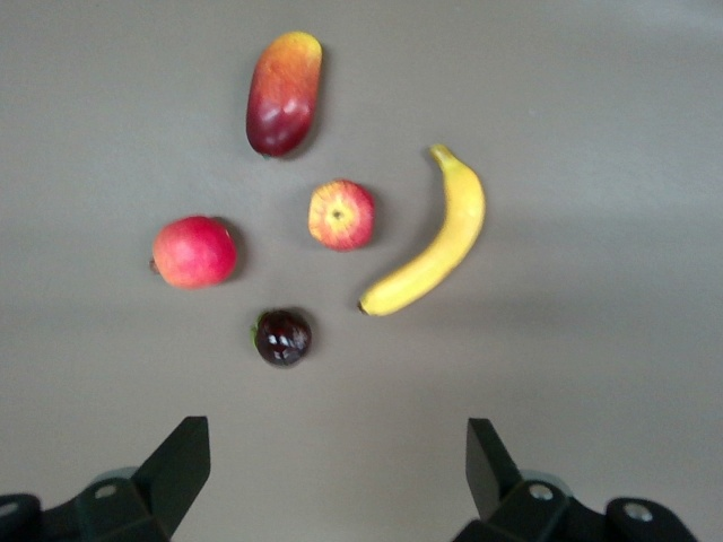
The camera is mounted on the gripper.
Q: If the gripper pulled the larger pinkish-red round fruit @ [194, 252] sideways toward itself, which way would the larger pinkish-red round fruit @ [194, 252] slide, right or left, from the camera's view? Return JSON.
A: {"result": "right"}
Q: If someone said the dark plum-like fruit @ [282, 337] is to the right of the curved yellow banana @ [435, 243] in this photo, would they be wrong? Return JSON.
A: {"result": "yes"}
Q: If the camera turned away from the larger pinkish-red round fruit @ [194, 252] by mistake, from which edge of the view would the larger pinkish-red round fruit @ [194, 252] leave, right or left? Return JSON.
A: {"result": "left"}
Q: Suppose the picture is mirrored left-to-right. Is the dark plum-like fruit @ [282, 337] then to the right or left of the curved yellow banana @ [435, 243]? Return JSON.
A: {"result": "right"}
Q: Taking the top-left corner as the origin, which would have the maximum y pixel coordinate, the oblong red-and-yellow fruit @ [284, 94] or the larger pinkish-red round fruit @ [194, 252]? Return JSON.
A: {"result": "the larger pinkish-red round fruit"}
